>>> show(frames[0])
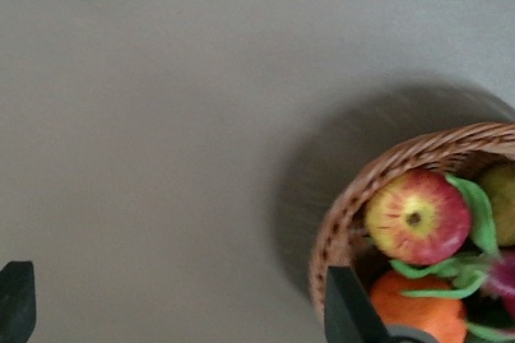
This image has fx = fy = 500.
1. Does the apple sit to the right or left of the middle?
right
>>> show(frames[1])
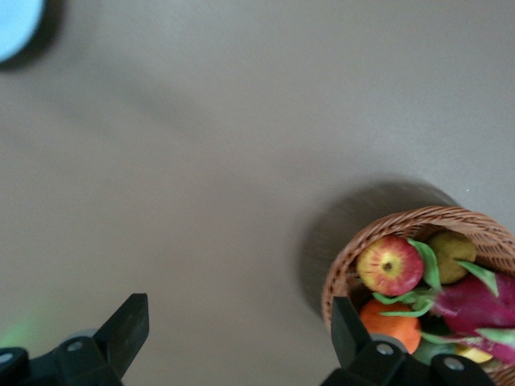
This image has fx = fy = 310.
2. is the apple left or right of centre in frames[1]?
right
